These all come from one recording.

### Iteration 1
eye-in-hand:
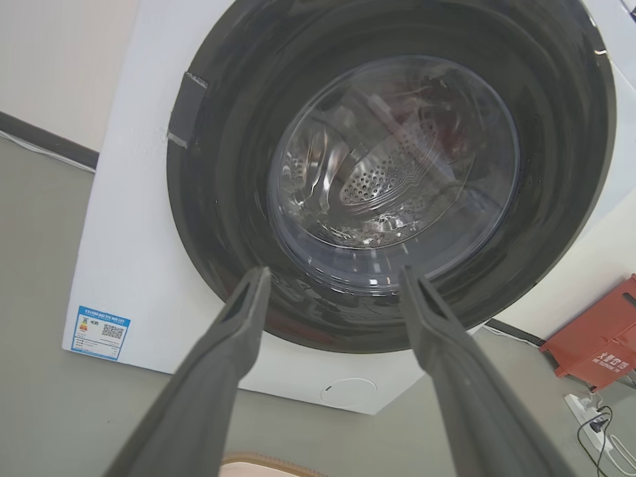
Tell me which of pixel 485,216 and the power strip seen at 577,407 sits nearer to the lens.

pixel 485,216


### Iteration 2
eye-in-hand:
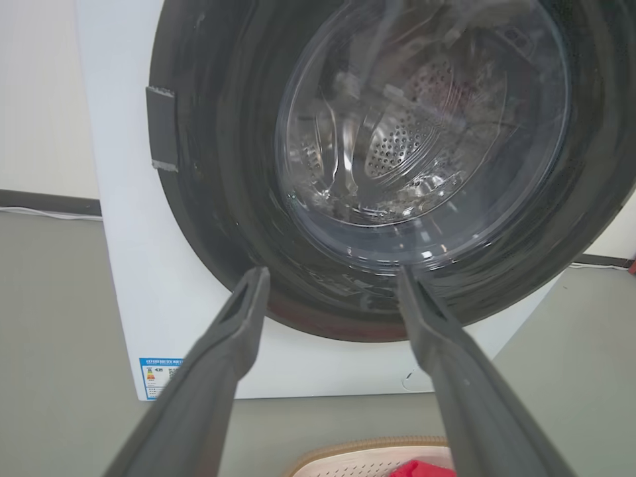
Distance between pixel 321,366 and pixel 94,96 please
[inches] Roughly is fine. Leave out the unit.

17

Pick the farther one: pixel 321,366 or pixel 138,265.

pixel 321,366


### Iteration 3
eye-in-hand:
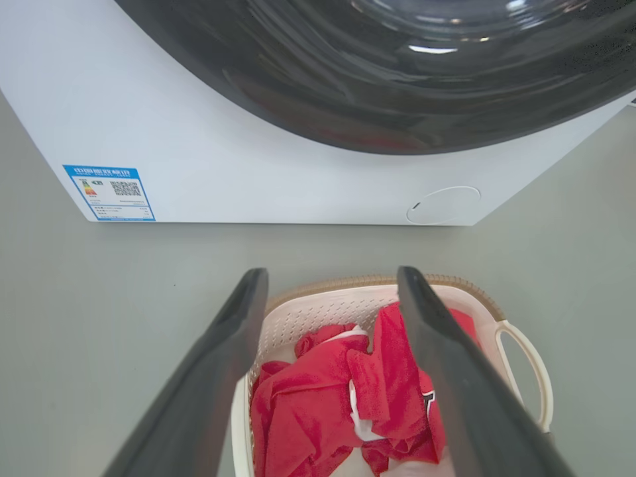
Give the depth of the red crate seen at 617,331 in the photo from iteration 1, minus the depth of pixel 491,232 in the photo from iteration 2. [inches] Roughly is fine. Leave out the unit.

25

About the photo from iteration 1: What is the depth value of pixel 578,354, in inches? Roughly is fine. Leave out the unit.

43

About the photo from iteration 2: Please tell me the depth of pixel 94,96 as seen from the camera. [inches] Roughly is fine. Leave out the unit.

9

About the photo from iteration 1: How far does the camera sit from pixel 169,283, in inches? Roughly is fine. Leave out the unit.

16

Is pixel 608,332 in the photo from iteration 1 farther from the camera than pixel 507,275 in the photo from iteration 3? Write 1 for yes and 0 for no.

1

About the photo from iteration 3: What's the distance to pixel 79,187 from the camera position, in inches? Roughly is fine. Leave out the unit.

13

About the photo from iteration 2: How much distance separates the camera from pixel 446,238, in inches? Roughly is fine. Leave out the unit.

16

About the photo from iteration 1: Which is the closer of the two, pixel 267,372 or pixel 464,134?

pixel 464,134

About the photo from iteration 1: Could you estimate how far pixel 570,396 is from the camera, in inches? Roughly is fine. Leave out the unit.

39

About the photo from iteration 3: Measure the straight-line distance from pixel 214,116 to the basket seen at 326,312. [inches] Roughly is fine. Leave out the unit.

9

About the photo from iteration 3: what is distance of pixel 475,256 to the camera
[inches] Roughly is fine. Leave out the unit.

21

